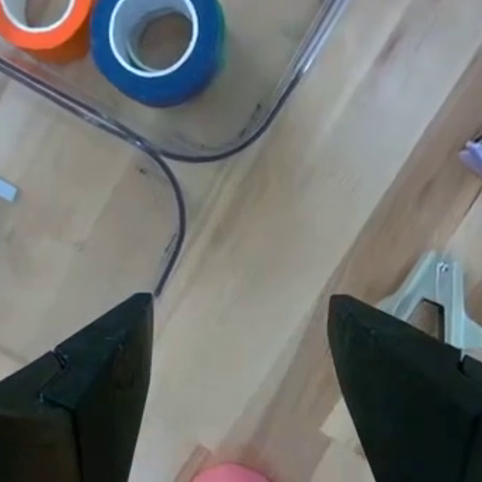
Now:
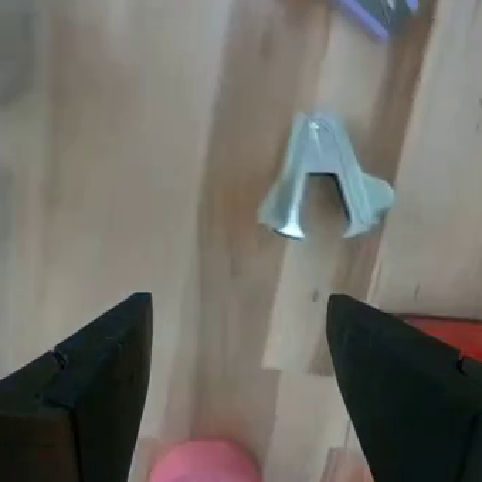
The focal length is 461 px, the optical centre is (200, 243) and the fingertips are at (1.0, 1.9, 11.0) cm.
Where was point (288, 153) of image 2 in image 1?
[410, 277]
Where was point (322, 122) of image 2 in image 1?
[446, 264]
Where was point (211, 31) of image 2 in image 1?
[389, 166]
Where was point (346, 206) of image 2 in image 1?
[443, 333]
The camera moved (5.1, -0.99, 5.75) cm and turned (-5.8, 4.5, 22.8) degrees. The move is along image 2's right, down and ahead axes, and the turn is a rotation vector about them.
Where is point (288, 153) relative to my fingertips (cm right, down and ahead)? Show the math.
Match in image 1: (410, 277)
Lens distortion: small
Corrected for the turn = (410, 277) rotated by (5.8, -4.5, -22.8) degrees = (358, 156)
Parallax in x = 358 - 288 = 70 px
Pixels from centre = 358 - 200 = 158 px
Depth = (focal length * move right - pixels from centre * move ahead) / parallax = (461 * 5.1 - 158 * 5.75) / 70 = (2351.1 - 908.5) / 70 = 1442.6 / 70 = 20.6 cm
Right of the camera = (x - centre x) * depth / focal length = (288 - 200) * 20.6 / 461 = 3.9 cm
Down from the camera = (y - centre y) * depth / focal length = (153 - 243) * 20.6 / 461 = -4.0 cm
From the fingertips = (right, down, depth) - fingertips = (3.9, -4.0, 20.6) - (1.0, 1.9, 11.0) = (2.9, -5.9, 9.6) cm
If I closed now, would that point be between the fingertips? no
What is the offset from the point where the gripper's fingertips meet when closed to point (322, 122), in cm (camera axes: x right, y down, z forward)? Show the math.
Match in image 1: (446, 264)
Lens distortion: small
Corrected for the turn = (446, 264) rotated by (5.8, -4.5, -22.8) degrees = (385, 131)
Parallax in x = 385 - 322 = 63 px
Pixels from centre = 385 - 200 = 185 px
Depth = (focal length * move right - pixels from centre * move ahead) / parallax = (461 * 5.1 - 185 * 5.75) / 63 = (2351.1 - 1063.75) / 63 = 1287.35 / 63 = 20.4 cm
Right of the camera = (x - centre x) * depth / focal length = (322 - 200) * 20.4 / 461 = 5.4 cm
Down from the camera = (y - centre y) * depth / focal length = (122 - 243) * 20.4 / 461 = -5.4 cm
From the fingertips = (right, down, depth) - fingertips = (5.4, -5.4, 20.4) - (1.0, 1.9, 11.0) = (4.4, -7.3, 9.4) cm
If I closed now, would that point be between the fingertips? no
